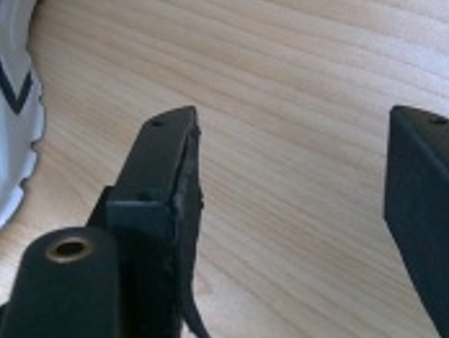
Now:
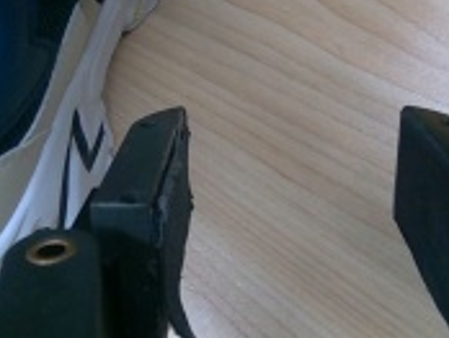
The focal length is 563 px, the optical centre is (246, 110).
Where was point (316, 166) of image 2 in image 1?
[229, 91]
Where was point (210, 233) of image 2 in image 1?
hidden
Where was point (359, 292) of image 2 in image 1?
[277, 199]
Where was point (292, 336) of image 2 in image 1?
[218, 246]
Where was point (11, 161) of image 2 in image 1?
out of view
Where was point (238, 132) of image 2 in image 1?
[156, 69]
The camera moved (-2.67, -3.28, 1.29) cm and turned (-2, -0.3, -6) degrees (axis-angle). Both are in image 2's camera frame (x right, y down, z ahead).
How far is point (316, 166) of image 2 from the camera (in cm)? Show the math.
Same point in image 1: (229, 91)
Lens distortion: small
Corrected for the turn = (229, 91) rotated by (2, 0.3, 6) degrees = (235, 70)
Shift in y = 70 − 166 = -96 px
Pixels from centre = 70 − 110 = -40 px
Depth = (focal length × move down − pixels from centre × move ahead) / shift = (563 × (-3.28) − (-40) × 1.29) / (-96) = (-1846.64 − (-51.6)) / (-96) = -1795.04 / (-96) = 18.7 cm
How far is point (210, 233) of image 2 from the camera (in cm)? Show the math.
Same point in image 1: hidden, so can't triangulate
Depth ≈ 18.3 cm
